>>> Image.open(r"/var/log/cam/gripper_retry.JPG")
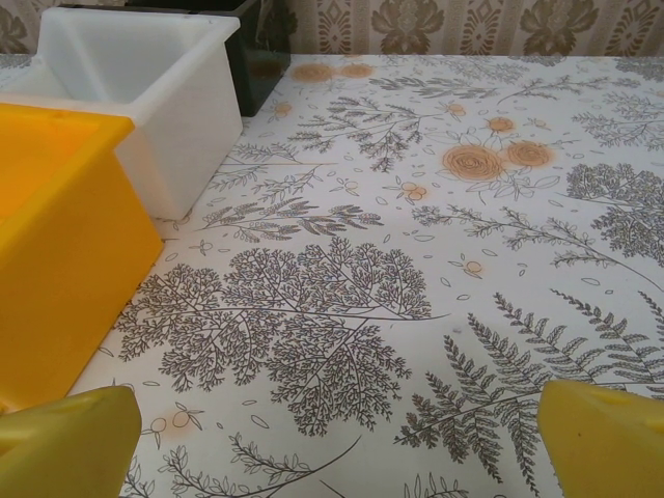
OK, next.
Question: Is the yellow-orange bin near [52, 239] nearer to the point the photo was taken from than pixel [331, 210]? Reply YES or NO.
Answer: YES

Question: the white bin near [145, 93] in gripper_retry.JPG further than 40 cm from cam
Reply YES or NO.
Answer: NO

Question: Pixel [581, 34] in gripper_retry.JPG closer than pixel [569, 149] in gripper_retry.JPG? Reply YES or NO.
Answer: NO

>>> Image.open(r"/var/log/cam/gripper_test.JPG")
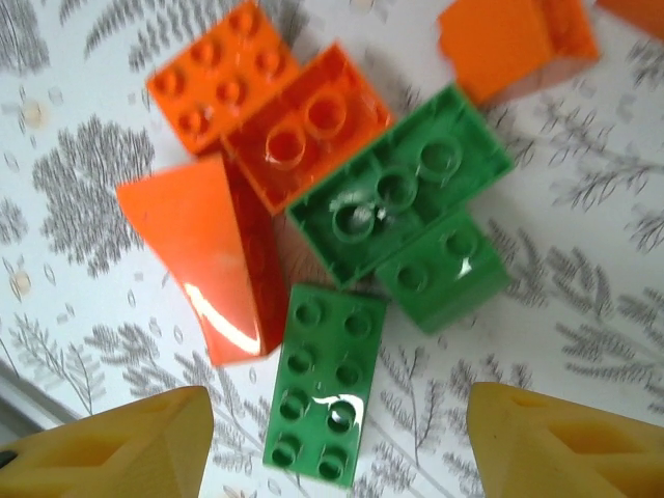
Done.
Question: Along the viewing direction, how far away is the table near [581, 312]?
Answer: approx. 13.5 cm

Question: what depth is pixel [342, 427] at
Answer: approx. 13.2 cm

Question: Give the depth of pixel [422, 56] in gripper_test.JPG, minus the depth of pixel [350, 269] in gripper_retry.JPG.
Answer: -7.7 cm

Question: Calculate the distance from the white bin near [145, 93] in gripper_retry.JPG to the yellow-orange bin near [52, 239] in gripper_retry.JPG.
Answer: approx. 8.3 cm

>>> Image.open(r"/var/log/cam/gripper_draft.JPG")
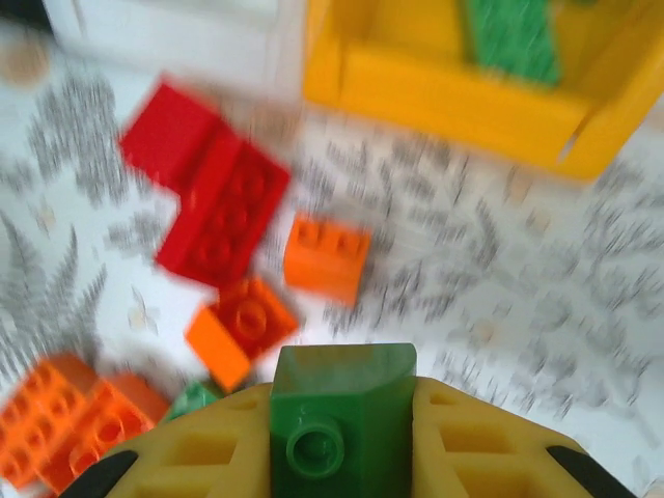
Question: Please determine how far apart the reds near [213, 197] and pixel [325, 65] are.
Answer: approx. 6.7 cm

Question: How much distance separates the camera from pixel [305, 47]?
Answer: approx. 15.0 cm

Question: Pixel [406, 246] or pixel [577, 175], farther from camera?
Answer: pixel [406, 246]

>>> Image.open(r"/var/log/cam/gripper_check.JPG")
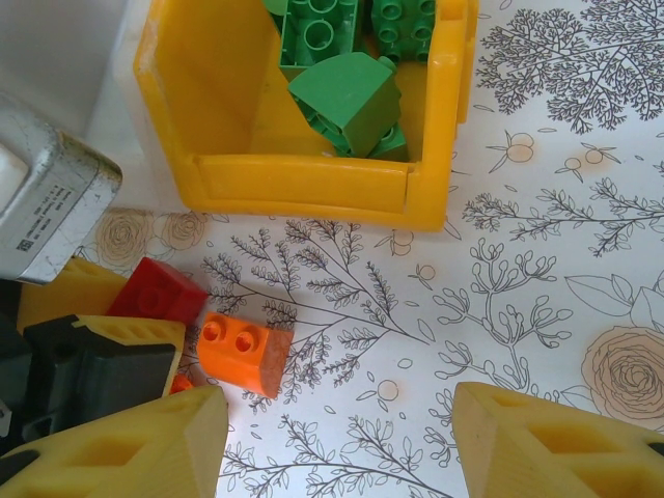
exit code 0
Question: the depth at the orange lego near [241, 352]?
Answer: approx. 16.6 cm

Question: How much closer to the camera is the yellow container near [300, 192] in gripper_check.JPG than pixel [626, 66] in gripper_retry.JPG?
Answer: 19.4 cm

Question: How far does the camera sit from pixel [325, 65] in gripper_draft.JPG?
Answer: approx. 15.3 cm

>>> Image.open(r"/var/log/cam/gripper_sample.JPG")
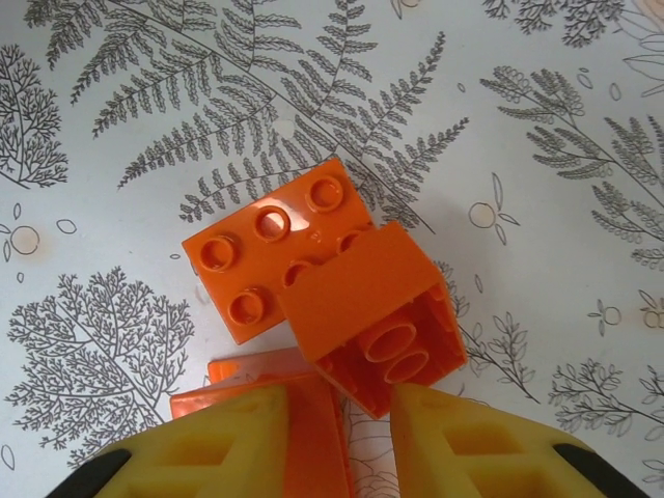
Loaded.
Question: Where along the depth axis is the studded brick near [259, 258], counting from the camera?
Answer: approx. 10.7 cm

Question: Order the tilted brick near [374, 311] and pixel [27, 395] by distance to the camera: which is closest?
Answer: the tilted brick near [374, 311]

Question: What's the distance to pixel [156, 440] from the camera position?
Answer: approx. 6.6 cm

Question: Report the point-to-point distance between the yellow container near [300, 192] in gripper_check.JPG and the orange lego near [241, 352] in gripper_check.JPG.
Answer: approx. 7.0 cm

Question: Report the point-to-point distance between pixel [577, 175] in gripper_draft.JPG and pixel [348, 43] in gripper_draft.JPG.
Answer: approx. 9.9 cm

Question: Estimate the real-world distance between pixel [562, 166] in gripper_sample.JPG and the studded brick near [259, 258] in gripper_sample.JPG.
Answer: approx. 9.9 cm

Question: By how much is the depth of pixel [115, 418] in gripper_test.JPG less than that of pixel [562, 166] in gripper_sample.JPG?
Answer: 5.3 cm

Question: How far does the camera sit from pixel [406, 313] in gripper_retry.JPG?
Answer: approx. 19.9 cm

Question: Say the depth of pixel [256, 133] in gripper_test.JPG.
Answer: approx. 13.3 cm

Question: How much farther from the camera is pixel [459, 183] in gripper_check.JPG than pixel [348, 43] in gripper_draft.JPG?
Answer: 4.1 cm

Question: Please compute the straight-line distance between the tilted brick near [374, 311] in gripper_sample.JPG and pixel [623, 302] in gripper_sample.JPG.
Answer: approx. 9.6 cm

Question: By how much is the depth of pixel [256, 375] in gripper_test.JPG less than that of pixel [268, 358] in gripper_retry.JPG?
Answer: 2.9 cm

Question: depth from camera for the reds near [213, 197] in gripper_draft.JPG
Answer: approx. 16.2 cm

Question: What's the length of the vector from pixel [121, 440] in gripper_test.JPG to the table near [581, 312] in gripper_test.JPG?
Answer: approx. 13.7 cm

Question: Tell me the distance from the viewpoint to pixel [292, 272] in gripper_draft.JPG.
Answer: approx. 16.7 cm

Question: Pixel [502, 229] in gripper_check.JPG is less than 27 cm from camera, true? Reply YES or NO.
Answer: YES

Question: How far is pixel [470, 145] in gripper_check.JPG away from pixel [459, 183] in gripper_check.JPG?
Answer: approx. 2.0 cm

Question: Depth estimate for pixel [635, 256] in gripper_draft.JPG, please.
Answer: approx. 17.3 cm

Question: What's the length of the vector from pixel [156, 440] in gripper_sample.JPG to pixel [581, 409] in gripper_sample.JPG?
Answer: approx. 12.5 cm

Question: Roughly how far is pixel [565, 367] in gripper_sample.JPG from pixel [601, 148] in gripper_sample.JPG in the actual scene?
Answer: approx. 7.0 cm

